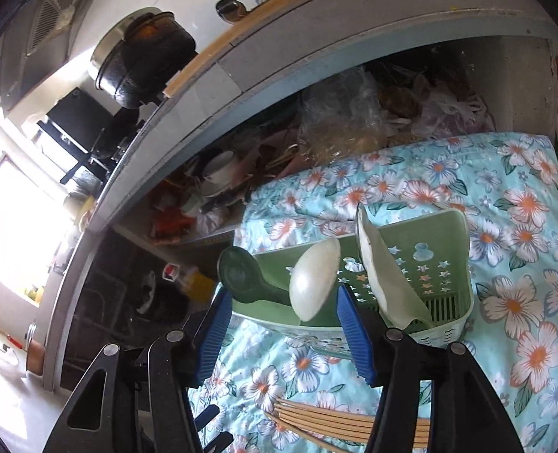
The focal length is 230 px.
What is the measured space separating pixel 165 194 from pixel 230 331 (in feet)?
3.186

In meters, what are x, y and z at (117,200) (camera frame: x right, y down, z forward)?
(-0.489, -0.083, 0.572)

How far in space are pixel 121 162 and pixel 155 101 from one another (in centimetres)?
19.3

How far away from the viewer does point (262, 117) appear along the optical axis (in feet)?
2.372

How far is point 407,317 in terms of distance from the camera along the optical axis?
0.112 m

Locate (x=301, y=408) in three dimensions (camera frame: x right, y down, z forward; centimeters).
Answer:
(2.7, 21.9, 21.4)

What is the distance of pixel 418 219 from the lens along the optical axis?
0.120 metres

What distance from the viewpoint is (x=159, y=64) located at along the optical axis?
388mm

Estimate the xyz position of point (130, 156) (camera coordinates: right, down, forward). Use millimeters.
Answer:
(-314, -152, 401)

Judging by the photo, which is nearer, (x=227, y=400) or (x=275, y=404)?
(x=275, y=404)

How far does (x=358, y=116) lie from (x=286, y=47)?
293 mm

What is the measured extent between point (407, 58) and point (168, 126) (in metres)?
0.594

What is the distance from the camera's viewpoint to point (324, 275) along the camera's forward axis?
0.136m

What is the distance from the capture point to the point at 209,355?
78 mm

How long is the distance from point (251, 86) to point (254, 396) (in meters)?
0.414

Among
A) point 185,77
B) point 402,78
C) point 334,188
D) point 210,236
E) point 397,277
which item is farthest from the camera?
point 210,236

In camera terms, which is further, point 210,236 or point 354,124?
point 210,236

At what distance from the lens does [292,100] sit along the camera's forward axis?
719mm

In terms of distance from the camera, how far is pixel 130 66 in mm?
350

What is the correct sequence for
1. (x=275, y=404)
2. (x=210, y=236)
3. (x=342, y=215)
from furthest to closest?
(x=210, y=236)
(x=342, y=215)
(x=275, y=404)

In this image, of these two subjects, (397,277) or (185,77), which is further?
(185,77)

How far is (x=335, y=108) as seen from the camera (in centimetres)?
43.6

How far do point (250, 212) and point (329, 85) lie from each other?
332 mm
